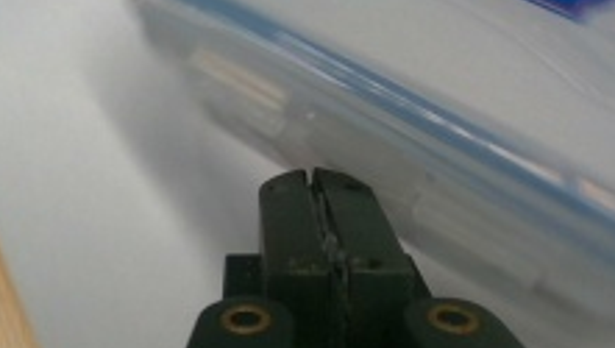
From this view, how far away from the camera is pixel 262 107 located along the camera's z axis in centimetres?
13.4

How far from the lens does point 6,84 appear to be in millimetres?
163

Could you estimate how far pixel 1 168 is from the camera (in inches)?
5.97

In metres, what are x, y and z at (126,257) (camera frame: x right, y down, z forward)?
(-0.043, 0.020, 0.139)

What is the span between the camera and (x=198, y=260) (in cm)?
13.2

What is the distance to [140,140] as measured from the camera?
15.1cm

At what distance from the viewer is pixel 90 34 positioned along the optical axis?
16.8 cm

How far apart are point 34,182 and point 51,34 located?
0.047m

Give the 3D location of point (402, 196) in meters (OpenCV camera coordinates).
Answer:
(0.018, 0.004, 0.118)

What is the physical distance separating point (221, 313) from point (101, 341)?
7.2cm

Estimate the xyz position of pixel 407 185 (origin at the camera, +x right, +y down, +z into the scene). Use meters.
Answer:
(0.019, 0.002, 0.116)

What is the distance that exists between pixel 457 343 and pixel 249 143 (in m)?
0.086

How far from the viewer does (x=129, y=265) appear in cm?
13.8

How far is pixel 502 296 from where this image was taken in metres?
0.113

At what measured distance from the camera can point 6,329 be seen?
134 mm
